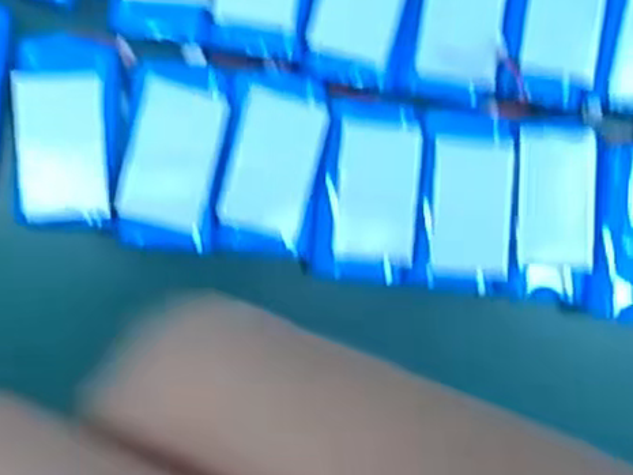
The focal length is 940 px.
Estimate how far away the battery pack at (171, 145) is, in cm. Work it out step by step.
Opposite edges: (187, 64), (158, 247)
True size ~ 6.9 cm
Size in pixels = sqrt((187 - 158)**2 + (247 - 64)**2) = 185 px
Distance = focal length * true size / size in pixels = 940 * 6.9 / 185 = 35.1 cm
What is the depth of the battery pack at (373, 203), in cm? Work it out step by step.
Opposite edges: (384, 103), (361, 280)
True size ~ 6.8 cm
Size in pixels = sqrt((384 - 361)**2 + (280 - 103)**2) = 178 px
Distance = focal length * true size / size in pixels = 940 * 6.8 / 178 = 35.9 cm
